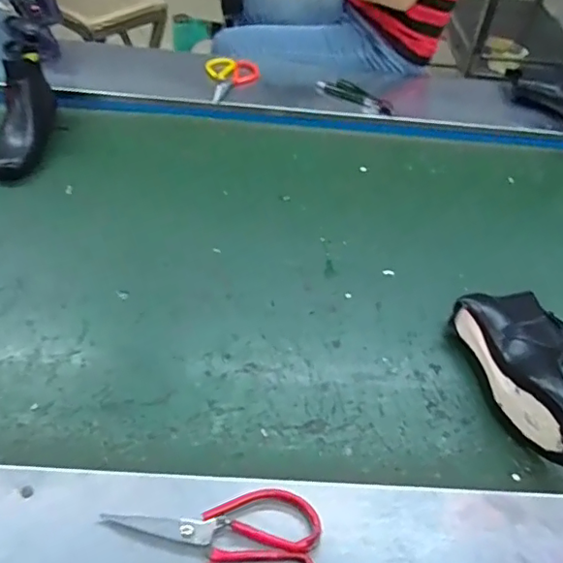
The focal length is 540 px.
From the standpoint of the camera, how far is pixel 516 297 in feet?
2.572

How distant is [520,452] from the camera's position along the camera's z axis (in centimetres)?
62.8

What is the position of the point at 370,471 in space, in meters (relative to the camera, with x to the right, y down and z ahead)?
(0.097, 0.208, 0.592)

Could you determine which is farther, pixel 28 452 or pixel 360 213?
pixel 360 213

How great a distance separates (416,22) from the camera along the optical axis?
1.190 m

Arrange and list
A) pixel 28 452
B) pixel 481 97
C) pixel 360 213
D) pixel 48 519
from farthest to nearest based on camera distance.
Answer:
pixel 481 97 → pixel 360 213 → pixel 28 452 → pixel 48 519

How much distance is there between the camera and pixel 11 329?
2.283ft

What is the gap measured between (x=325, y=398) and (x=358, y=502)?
146 mm

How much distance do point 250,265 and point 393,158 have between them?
0.401 m

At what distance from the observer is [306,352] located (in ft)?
2.323

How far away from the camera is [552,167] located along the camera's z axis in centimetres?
101.9

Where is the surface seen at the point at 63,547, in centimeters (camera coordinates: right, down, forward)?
(-19.9, 24.4, 49.7)

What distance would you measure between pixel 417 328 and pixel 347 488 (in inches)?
10.81

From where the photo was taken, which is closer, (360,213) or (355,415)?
(355,415)

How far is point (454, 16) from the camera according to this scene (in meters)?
1.882

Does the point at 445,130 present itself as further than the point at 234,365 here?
Yes

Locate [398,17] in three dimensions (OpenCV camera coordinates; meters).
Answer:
(0.262, -0.588, 1.209)

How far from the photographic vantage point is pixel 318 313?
759mm

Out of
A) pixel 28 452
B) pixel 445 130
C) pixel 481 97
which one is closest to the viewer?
pixel 28 452

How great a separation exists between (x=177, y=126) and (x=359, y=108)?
0.389 m

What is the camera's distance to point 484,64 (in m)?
1.875

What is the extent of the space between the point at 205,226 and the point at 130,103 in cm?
41.0

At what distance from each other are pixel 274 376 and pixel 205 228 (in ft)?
0.947
